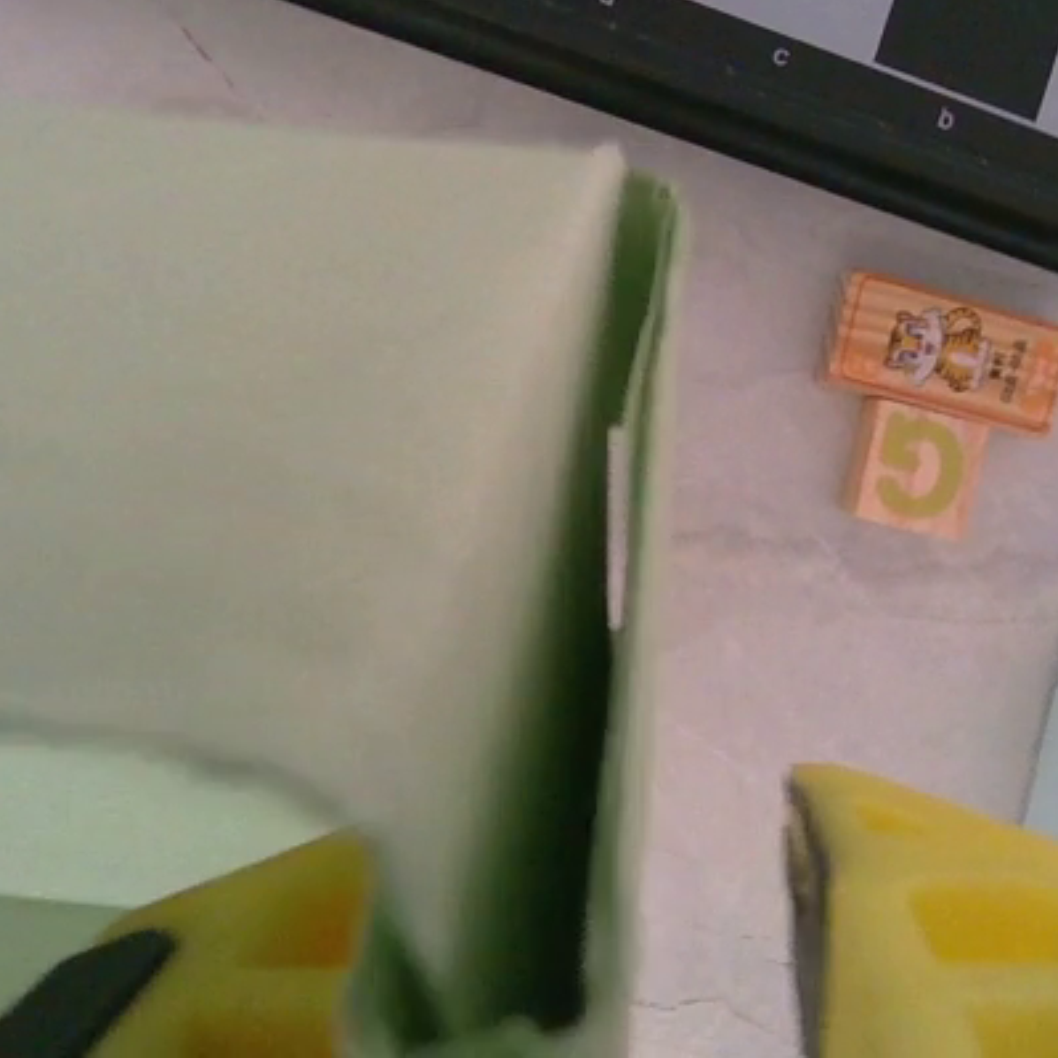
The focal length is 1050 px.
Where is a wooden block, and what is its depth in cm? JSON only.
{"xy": [910, 343], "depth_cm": 25.8}
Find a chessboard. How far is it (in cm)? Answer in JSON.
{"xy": [1022, 17], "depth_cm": 23.3}
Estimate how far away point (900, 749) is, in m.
0.275
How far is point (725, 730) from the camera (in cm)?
27.0
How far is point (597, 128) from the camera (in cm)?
26.3
